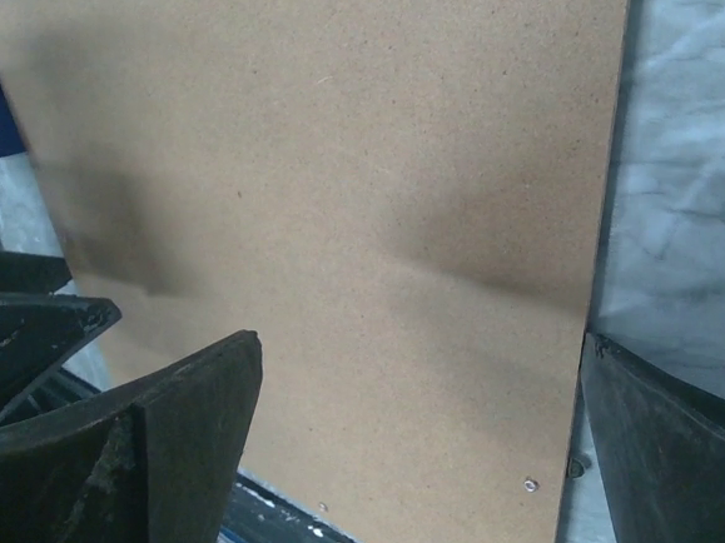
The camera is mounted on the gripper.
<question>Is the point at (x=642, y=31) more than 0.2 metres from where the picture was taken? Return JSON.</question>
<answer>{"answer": false}</answer>
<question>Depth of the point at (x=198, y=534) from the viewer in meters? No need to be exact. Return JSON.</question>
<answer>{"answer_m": 0.12}</answer>
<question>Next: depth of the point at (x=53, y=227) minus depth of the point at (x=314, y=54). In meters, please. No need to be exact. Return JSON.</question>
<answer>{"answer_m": 0.18}</answer>
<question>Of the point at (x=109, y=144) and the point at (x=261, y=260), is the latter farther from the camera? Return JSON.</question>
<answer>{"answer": false}</answer>
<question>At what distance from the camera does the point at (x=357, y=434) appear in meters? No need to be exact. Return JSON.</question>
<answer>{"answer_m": 0.23}</answer>
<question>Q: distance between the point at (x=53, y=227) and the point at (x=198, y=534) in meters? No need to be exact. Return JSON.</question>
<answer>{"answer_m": 0.28}</answer>
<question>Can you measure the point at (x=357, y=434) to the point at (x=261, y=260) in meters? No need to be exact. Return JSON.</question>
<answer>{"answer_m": 0.08}</answer>
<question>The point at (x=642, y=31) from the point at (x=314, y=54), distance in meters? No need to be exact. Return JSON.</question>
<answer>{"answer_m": 0.09}</answer>
